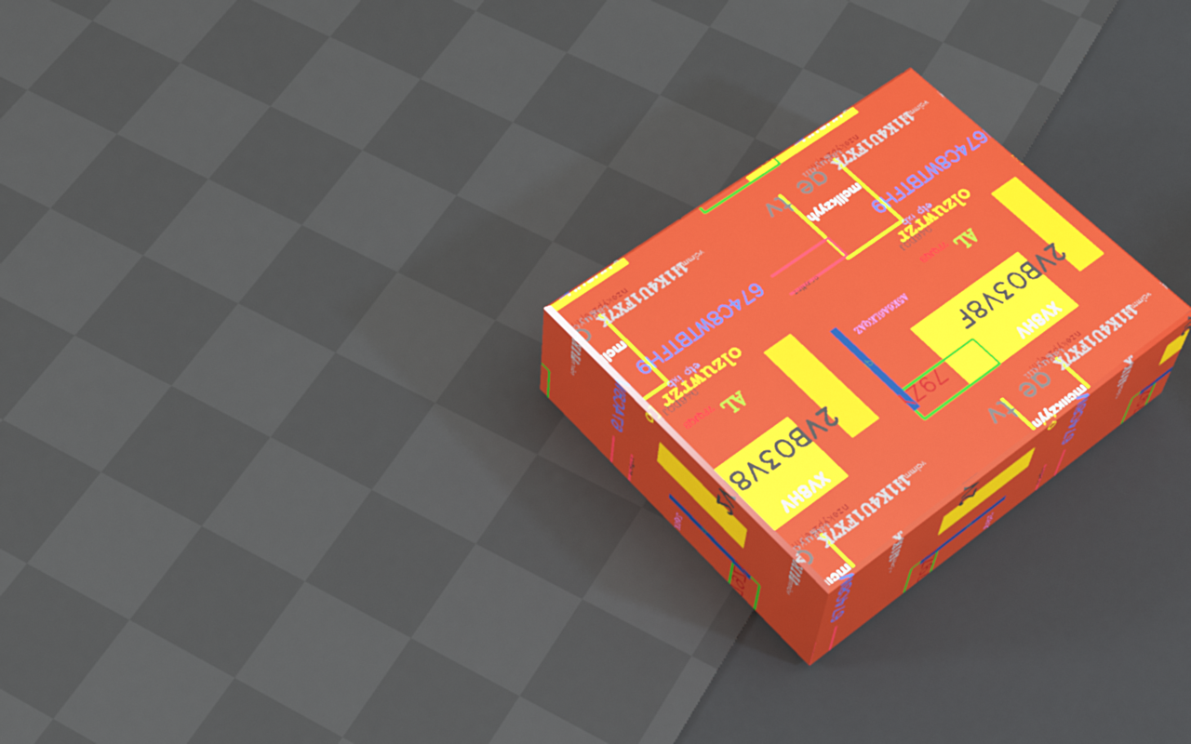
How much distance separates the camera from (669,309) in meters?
0.409

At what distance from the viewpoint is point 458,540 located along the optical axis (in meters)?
0.412

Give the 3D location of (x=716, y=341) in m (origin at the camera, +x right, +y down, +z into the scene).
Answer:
(0.021, -0.005, 0.405)

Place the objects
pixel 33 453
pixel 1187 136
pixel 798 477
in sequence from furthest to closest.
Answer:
pixel 1187 136
pixel 33 453
pixel 798 477

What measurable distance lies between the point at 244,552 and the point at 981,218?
14.3cm

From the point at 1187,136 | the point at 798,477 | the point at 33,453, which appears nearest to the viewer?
the point at 798,477

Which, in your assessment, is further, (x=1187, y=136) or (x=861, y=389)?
(x=1187, y=136)

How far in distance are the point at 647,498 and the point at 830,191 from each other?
0.212 feet

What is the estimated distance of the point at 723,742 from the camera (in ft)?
1.293

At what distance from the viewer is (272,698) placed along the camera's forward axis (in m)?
0.394

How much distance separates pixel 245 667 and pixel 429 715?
0.106 ft

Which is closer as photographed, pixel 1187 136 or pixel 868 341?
pixel 868 341

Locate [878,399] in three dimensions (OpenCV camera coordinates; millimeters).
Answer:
(48, 5, 400)

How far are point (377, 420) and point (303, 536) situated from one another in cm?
2.7

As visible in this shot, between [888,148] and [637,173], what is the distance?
5.4 centimetres

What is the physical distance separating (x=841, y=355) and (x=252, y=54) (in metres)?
0.143

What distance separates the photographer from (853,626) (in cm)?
40.3

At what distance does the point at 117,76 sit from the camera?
1.534 feet

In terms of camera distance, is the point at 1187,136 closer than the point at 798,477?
No

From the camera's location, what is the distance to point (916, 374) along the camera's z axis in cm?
40.3

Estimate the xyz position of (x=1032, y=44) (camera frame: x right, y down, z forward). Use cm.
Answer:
(8.9, -6.7, 48.3)

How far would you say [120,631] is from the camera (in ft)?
1.311

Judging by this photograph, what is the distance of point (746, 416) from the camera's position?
397 millimetres
